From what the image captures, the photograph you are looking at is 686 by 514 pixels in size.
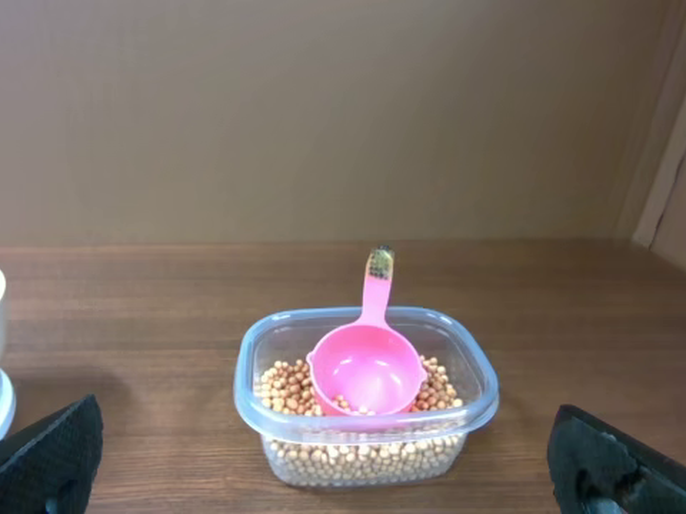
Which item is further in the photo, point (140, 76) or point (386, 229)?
point (386, 229)

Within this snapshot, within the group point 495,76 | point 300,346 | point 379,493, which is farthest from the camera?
point 495,76

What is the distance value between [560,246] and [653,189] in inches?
6.05

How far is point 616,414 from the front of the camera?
36.8 cm

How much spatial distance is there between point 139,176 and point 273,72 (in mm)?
211

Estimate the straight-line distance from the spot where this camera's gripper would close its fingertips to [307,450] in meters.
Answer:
0.183

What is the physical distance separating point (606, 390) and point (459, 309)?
0.509 ft

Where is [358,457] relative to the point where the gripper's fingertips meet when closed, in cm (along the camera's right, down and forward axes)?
(1.2, 8.2, 17.3)

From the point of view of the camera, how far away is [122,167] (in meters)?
0.563

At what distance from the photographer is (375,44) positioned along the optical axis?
0.543 meters

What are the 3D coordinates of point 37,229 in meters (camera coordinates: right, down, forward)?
(-0.394, -0.036, 0.581)

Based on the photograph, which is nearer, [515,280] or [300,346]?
[300,346]

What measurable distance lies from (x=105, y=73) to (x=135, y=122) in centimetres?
6.0

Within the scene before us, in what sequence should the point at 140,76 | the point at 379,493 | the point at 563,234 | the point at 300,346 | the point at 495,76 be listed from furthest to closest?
the point at 563,234 → the point at 495,76 → the point at 140,76 → the point at 300,346 → the point at 379,493

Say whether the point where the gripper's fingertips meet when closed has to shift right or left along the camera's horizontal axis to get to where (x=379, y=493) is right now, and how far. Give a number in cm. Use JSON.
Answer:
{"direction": "right", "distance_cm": 2.7}

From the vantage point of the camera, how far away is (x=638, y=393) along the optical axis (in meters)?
0.392

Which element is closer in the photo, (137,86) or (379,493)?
(379,493)

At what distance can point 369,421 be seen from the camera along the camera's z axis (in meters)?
0.245

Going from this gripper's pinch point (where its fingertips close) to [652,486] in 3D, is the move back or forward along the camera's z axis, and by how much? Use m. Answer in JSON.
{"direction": "back", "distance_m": 0.027}

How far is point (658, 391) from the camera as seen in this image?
1.297 ft

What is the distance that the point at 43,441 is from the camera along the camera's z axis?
0.241 feet

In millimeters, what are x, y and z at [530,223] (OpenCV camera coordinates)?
(273, -49, 681)

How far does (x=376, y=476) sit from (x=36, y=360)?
30.6 cm

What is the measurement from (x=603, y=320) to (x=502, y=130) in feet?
0.884

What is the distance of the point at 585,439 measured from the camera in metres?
0.084

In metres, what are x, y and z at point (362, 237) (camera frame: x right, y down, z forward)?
(0.027, -0.027, 0.652)

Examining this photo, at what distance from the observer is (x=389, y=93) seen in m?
0.571
